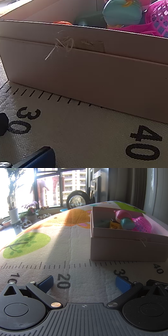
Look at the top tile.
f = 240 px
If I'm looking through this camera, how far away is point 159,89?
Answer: 16.0 centimetres
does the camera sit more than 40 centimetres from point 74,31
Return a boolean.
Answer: false
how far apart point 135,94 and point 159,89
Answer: 2.1 centimetres
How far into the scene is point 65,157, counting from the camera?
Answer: 16.5 centimetres
